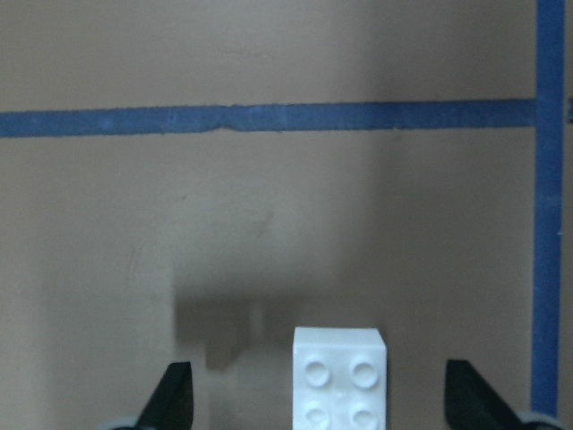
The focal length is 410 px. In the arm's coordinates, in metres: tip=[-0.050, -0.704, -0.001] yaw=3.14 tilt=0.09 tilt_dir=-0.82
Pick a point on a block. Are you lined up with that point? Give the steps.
Block: at (338, 363)
Where the gripper would land: (320, 365)
Offset right in the picture ≈ 0.006 m
Offset up in the picture ≈ 0.007 m
Picture right, in the arm's axes = (cos(yaw), sin(yaw)) = (cos(3.14), sin(3.14)) = (-1.000, 0.002)
Picture up, in the arm's axes = (-sin(yaw), cos(yaw)) = (-0.002, -1.000)
Move = offset right × picture right + offset up × picture up = 0.006 × (-1.000, 0.002) + 0.007 × (-0.002, -1.000) = (-0.006, -0.007) m
Target = tip + move = (-0.050, -0.704) + (-0.006, -0.007) = (-0.056, -0.711) m
Length of the move = √((-0.006)² + (-0.007)²) = 0.009 m
Lined up (within 0.02 m)? 0.009 < 0.02, so yes
